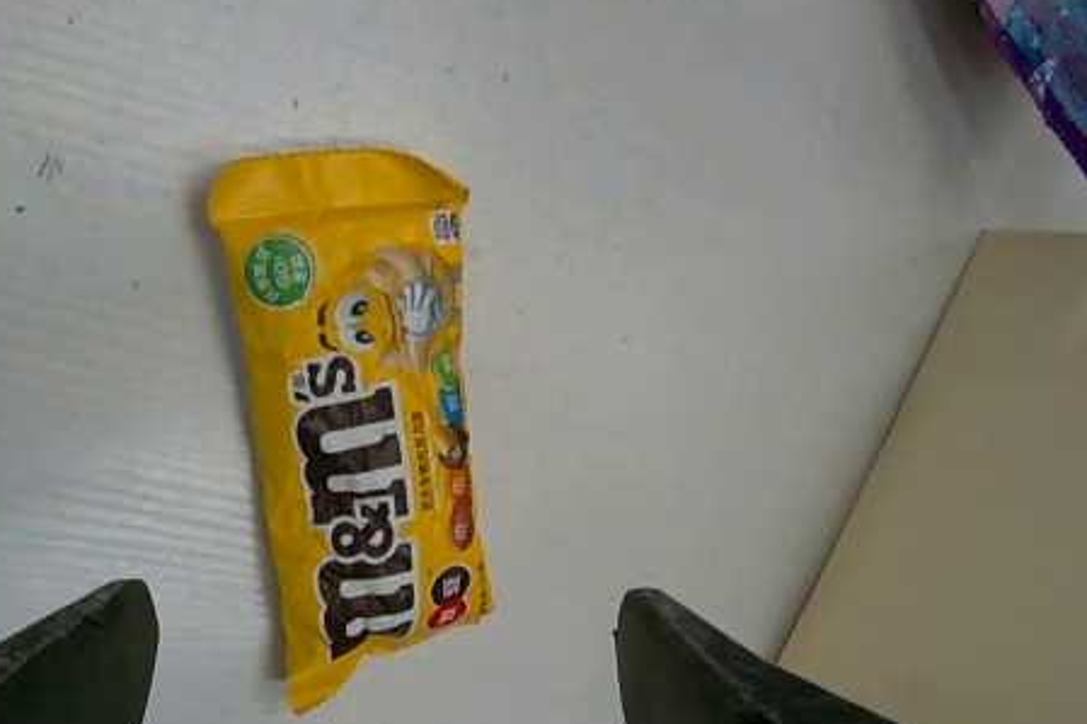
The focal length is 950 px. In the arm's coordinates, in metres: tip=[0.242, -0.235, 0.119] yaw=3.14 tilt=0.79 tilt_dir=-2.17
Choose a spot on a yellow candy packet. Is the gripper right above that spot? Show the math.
Yellow candy packet: pixel (340, 236)
Going straight down, the gripper lands at: (195, 477)
Error right in the image ~ 0.032 m
Error up in the image ~ 0.057 m
Image right, in the arm's axes = (cos(yaw), sin(yaw)) = (cos(3.14), sin(3.14)) = (-1.000, 0.002)
Image up, in the arm's axes = (-sin(yaw), cos(yaw)) = (-0.002, -1.000)
Move = error right * image right + error up * image up = 0.032 * (-1.000, 0.002) + 0.057 * (-0.002, -1.000) = (-0.032, -0.057) m
Target = tip + move = (0.242, -0.235) + (-0.032, -0.057) = (0.210, -0.292) m
Length of the move = sqrt((-0.032)**2 + (-0.057)**2) = 0.065 m
Lined up (within 0.02 m)? 0.065 >= 0.02, so no
